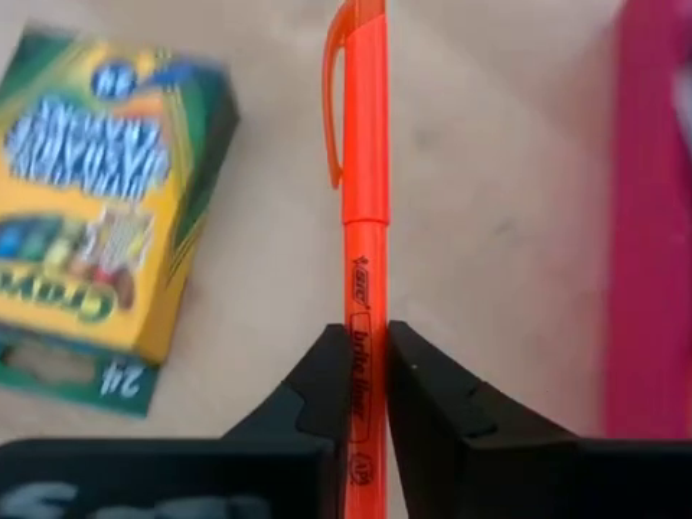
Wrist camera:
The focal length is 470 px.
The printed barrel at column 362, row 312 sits 0.097 meters from the camera.
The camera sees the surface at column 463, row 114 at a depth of 0.190 meters.
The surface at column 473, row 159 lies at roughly 0.184 meters from the camera.
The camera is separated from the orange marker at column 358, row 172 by 0.100 meters.
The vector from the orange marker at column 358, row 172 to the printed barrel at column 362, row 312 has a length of 0.030 meters.
